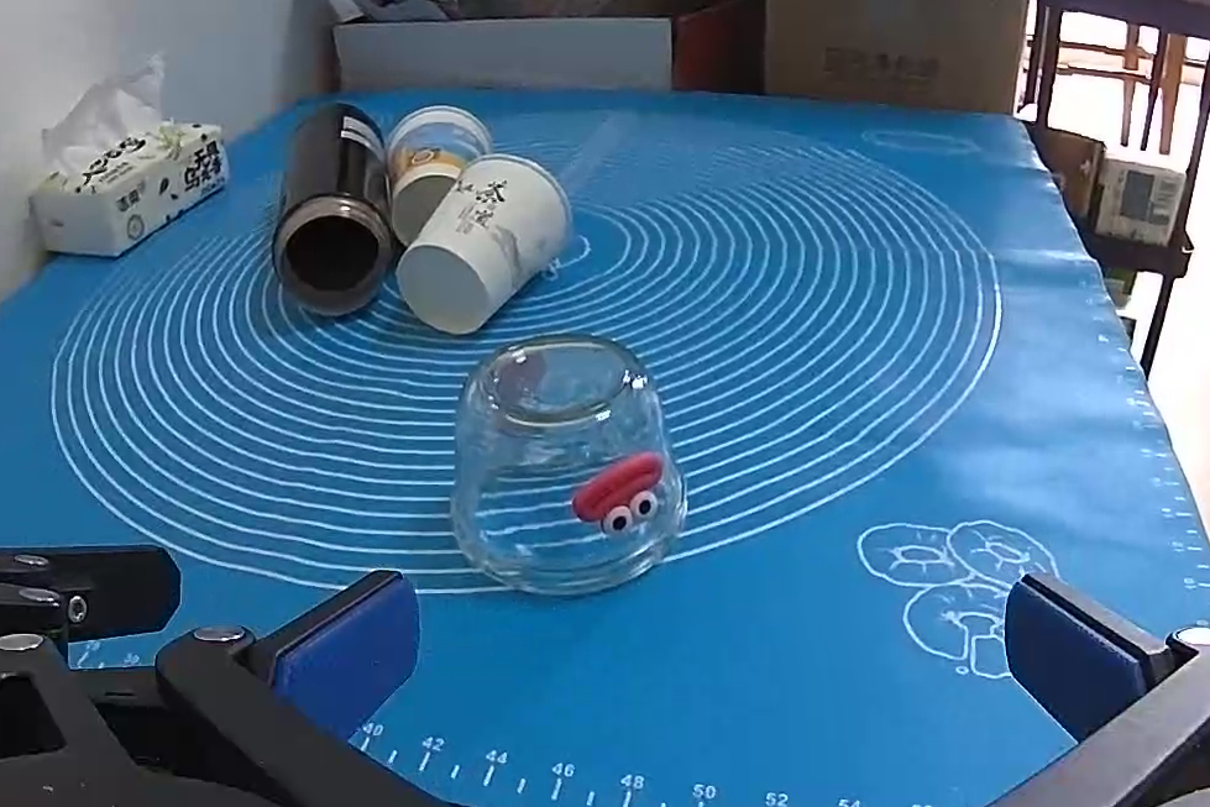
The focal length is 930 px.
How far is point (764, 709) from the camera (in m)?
0.25
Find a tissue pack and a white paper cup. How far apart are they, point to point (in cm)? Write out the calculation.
Tissue pack: at (150, 177), depth: about 53.3 cm
White paper cup: at (499, 221), depth: about 42.9 cm
Gap across the image: about 29.3 cm
Depth gap = 53.3 - 42.9 = 10.4 cm
Straight-line distance = sqrt(gap across the image^2 + depth gap^2) = sqrt(29.3^2 + 10.4^2) = 31.1 cm
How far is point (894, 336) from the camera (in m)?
0.44
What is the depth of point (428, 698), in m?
0.25
